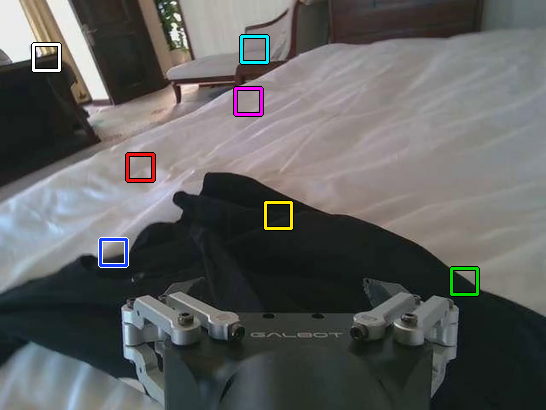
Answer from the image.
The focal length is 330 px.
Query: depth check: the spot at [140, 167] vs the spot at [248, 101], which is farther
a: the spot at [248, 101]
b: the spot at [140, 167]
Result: a: the spot at [248, 101]
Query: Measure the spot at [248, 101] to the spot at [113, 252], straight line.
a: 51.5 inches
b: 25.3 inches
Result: b: 25.3 inches
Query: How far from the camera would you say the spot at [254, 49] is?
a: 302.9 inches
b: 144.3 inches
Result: b: 144.3 inches
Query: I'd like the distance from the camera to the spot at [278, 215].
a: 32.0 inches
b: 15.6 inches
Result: b: 15.6 inches
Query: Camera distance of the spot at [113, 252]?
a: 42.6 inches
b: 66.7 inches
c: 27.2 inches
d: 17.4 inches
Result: d: 17.4 inches
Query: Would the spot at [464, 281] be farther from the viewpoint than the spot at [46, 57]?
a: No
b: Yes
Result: a: No
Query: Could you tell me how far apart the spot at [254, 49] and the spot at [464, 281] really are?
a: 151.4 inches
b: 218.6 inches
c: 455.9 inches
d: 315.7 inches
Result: a: 151.4 inches
